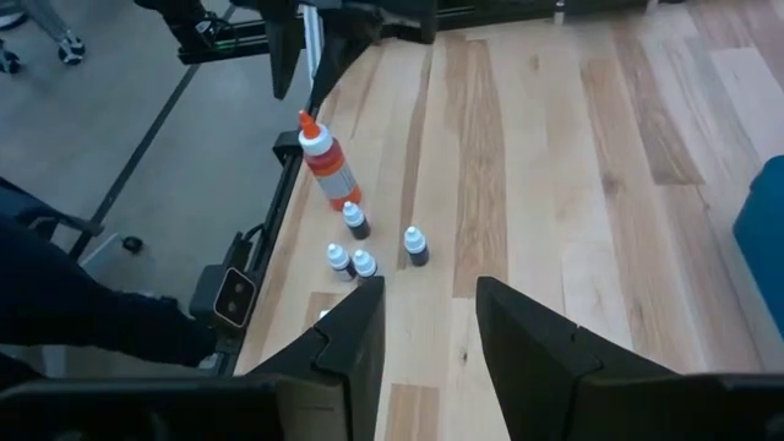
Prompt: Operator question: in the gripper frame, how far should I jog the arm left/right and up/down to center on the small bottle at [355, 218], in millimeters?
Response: left 45 mm, then down 70 mm

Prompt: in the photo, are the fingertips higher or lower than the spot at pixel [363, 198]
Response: lower

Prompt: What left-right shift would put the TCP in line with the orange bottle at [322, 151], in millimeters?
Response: left 73 mm

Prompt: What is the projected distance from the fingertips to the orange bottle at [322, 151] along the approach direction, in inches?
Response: about 10.1 in

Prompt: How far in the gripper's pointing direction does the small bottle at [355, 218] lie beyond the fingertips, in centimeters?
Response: about 25.0 cm

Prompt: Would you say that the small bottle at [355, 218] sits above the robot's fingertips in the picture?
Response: yes

